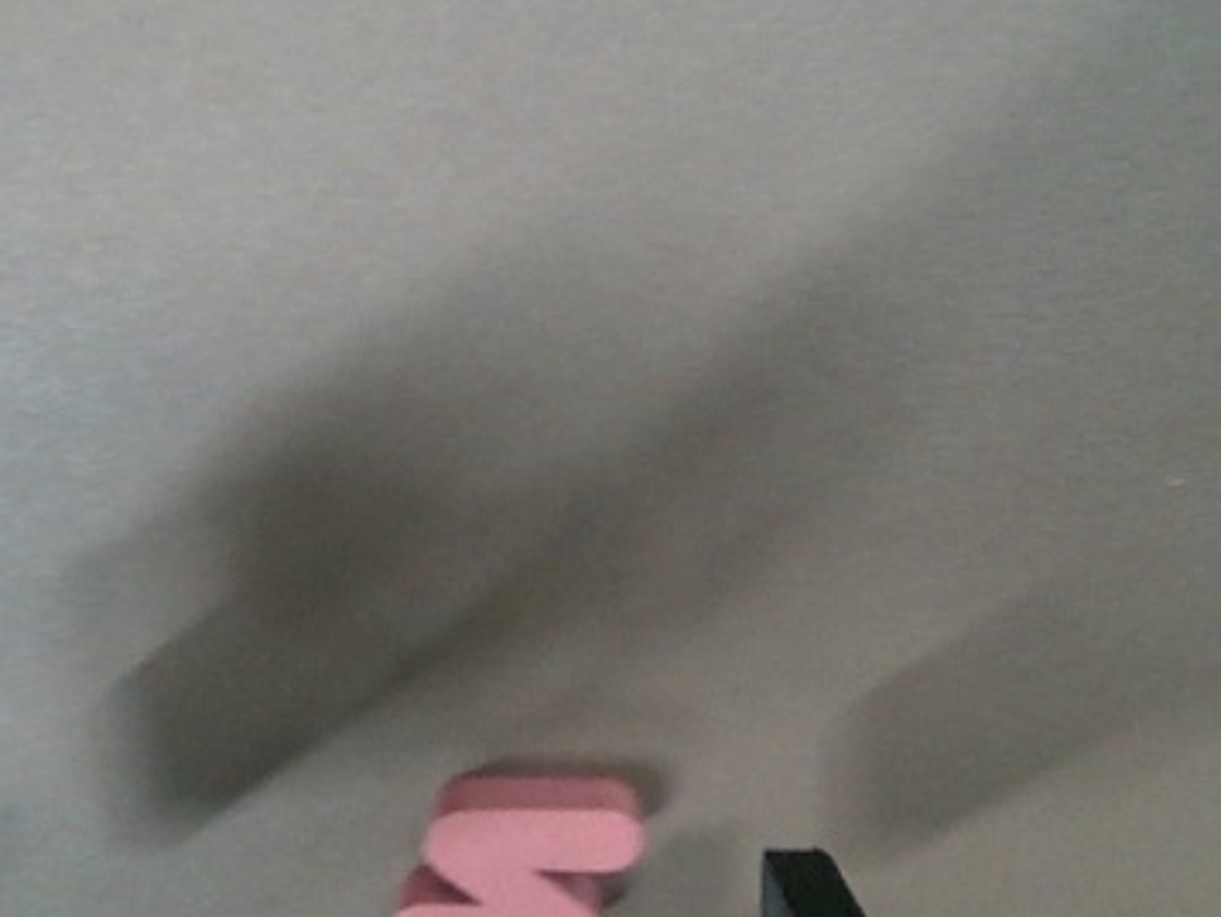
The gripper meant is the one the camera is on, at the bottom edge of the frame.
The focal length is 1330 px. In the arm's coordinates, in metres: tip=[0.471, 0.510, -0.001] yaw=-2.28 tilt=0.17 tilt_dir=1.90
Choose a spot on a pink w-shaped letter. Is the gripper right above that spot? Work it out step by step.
Pink w-shaped letter: pixel (497, 915)
Where the gripper would land: (380, 849)
Gap right in the picture ≈ 0.015 m
Gap up in the picture ≈ -0.003 m
Picture right, in the arm's axes = (cos(yaw), sin(yaw)) = (cos(-2.28), sin(-2.28)) = (-0.651, -0.759)
Picture up, in the arm's axes = (-sin(yaw), cos(yaw)) = (0.759, -0.651)
Move = gap right × picture right + gap up × picture up = 0.015 × (-0.651, -0.759) + (-0.003) × (0.759, -0.651) = (-0.012, -0.009) m
Target = tip + move = (0.471, 0.510) + (-0.012, -0.009) = (0.459, 0.501) m
Distance to move = √((-0.012)² + (-0.009)²) = 0.015 m
Lined up (within 0.02 m)? 0.015 < 0.02, so yes
